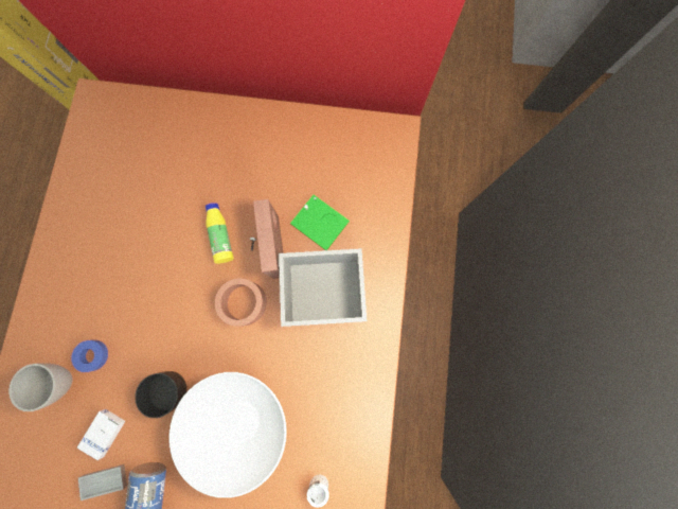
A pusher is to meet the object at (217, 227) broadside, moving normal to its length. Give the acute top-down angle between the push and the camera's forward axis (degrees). About 75°.
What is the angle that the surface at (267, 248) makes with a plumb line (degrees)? About 90°.
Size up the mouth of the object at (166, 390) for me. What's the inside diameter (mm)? About 83mm.
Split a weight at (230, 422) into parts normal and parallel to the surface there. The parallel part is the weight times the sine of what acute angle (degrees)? About 0°.
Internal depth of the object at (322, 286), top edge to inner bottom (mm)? About 112mm.
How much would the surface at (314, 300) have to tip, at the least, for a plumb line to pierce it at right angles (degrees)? About 0°.
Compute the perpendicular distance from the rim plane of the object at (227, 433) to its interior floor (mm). About 80mm.
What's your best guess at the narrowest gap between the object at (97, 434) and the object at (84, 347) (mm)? About 86mm.
